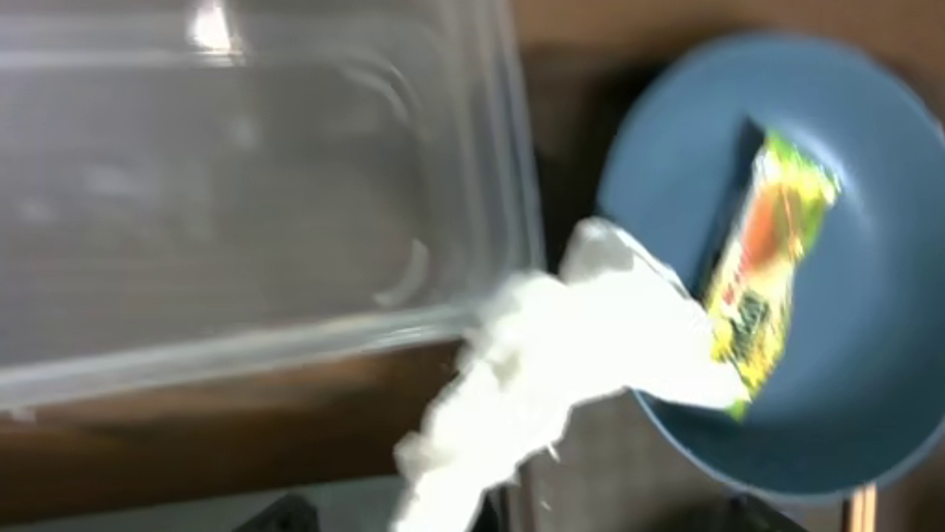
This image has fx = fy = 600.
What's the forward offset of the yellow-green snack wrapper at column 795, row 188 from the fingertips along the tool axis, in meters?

The yellow-green snack wrapper at column 795, row 188: 0.216 meters.

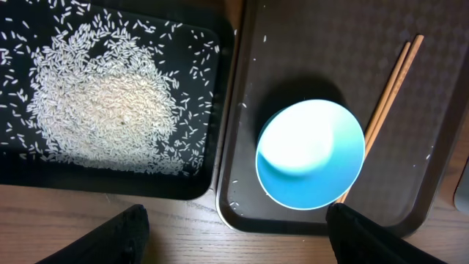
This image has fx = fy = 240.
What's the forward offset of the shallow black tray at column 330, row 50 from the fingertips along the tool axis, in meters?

The shallow black tray at column 330, row 50: 0.215 meters.

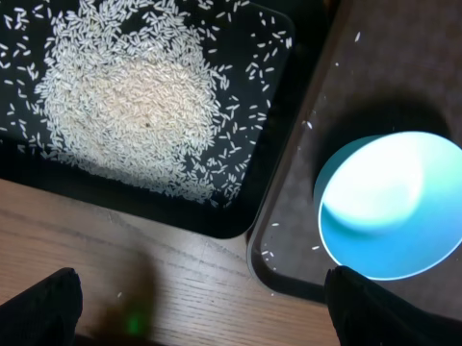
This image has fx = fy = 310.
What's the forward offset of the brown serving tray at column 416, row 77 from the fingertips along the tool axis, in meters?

The brown serving tray at column 416, row 77: 0.188 meters.

